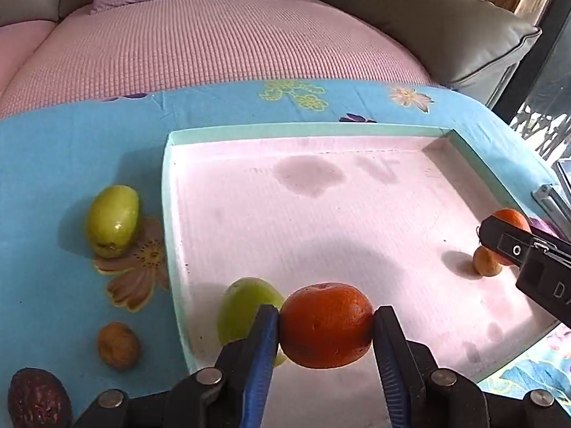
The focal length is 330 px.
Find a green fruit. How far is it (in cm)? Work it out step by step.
Location: (243, 308)
Endpoints: (217, 328), (270, 284)
Size in the image = sqrt((270 - 217)^2 + (328 - 284)^2) = 69 px
True size: about 3.4 cm
Depth = focal length * true size / size in the image = 330 * 3.4 / 69 = 16.3 cm
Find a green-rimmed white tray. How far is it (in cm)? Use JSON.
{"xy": [306, 137], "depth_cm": 28.1}
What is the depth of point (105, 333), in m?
0.139
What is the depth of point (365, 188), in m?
0.280
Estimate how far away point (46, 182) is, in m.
0.200
